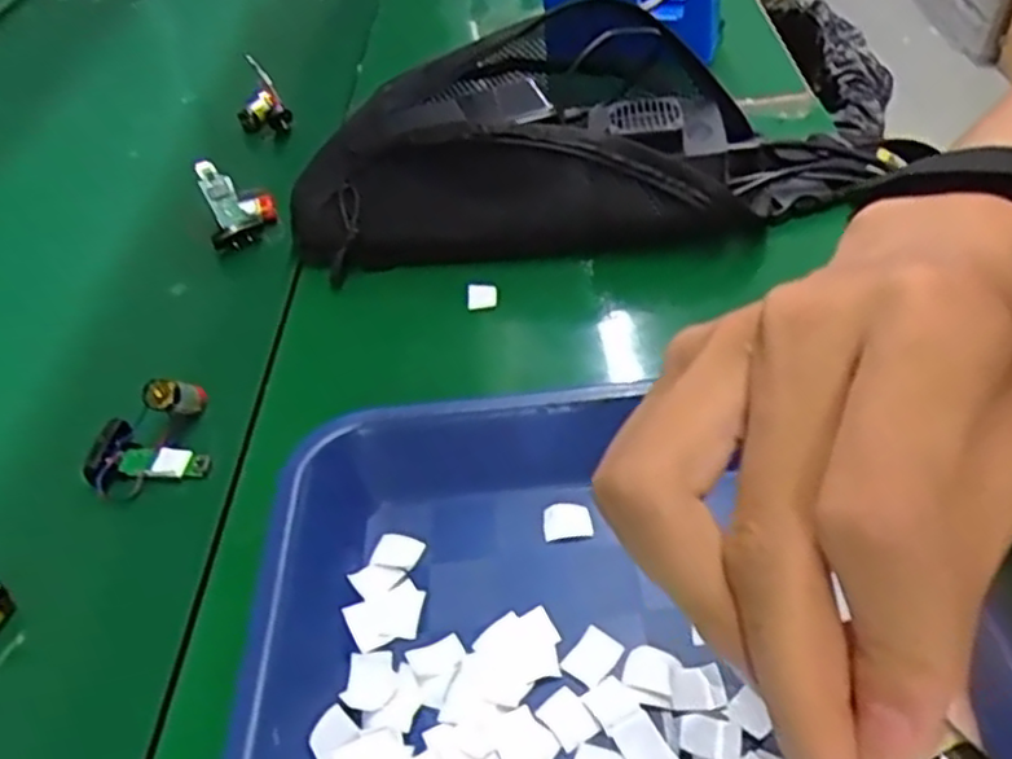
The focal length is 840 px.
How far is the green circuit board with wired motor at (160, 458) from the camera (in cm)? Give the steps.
Edge pixels: (83, 462), (211, 462)
Real span ≈ 6.1 cm
Apparent span = 211 - 83 = 128 px
Distance = focal length · real span / apparent span = 840 · 6.1 / 128 = 40.0 cm
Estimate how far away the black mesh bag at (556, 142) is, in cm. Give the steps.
Edge pixels: (289, 225), (895, 156)
Real span ≈ 36.9 cm
Apparent span = √((895 - 289)² + (225 - 156)²) = 610 px
Distance = focal length · real span / apparent span = 840 · 36.9 / 610 = 50.8 cm
